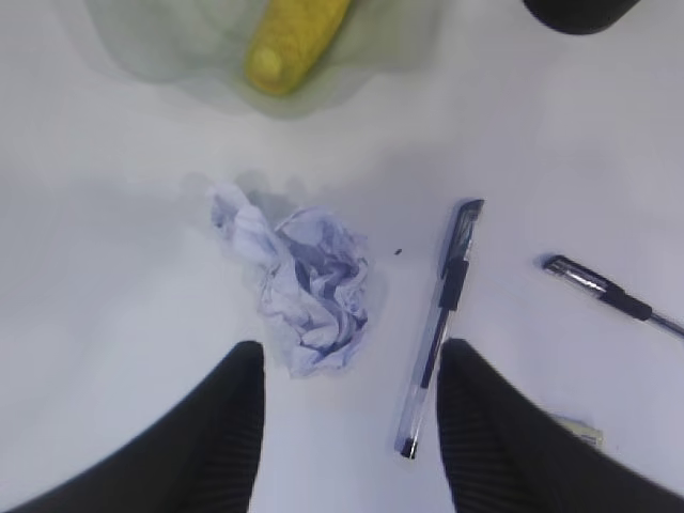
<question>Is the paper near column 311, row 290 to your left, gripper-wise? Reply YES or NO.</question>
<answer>YES</answer>
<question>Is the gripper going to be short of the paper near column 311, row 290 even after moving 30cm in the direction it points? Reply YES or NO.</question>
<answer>NO</answer>
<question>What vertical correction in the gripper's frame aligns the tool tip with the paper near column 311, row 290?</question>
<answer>down by 3.7cm</answer>
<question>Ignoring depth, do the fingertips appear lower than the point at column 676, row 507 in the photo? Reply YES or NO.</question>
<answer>NO</answer>
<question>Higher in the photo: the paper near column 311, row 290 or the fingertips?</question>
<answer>the paper near column 311, row 290</answer>
